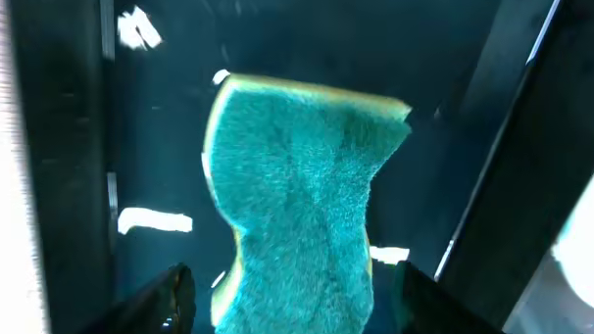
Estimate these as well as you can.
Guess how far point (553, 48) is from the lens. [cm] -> 12.9 cm
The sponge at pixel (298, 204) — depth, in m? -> 0.116 m
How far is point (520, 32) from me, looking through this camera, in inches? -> 5.2 in
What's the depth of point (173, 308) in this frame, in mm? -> 80 mm
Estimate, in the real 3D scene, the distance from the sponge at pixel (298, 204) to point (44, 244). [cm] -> 8.4 cm
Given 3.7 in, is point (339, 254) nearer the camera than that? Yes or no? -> No
